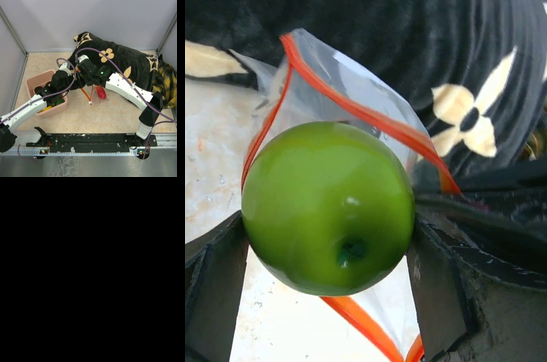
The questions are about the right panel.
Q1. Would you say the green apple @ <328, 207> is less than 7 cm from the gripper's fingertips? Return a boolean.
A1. true

